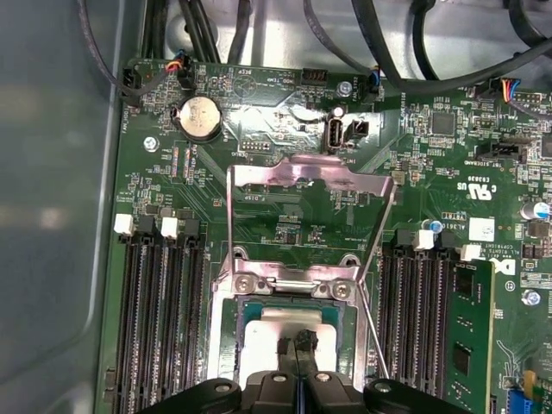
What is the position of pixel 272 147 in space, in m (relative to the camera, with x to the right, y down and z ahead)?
(-0.001, -0.032, 0.172)

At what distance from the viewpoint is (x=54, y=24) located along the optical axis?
119 millimetres

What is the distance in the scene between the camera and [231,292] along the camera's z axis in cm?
16.5

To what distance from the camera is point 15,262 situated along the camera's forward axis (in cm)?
10.8

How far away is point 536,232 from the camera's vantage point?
17.0cm

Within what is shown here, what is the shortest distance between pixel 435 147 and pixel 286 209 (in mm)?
83

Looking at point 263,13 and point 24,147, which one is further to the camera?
point 263,13

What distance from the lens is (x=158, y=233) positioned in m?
0.161

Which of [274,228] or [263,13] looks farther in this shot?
[263,13]

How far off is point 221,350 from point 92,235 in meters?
0.081

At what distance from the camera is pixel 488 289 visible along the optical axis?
0.457 ft

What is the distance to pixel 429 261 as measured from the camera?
0.543 feet

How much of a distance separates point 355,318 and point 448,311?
0.044 meters

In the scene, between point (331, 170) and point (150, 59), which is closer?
point (331, 170)

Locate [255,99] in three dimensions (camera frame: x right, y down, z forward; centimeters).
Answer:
(-1.0, -5.7, 17.3)

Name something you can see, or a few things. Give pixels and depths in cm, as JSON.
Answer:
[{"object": "cpu", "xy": [269, 335], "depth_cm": 15.9}, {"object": "green motherboard", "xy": [284, 215], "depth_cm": 17.0}, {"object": "metal-framed socket", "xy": [293, 284], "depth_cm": 16.4}]

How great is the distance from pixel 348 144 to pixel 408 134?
0.032 m

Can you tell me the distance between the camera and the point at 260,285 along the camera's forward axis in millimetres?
163
